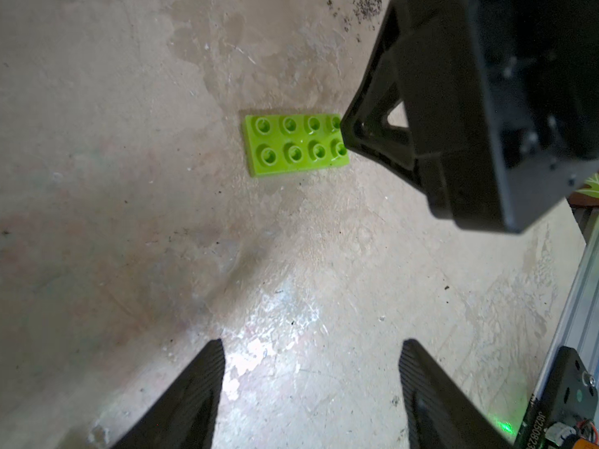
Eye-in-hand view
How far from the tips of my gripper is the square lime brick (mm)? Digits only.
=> 107
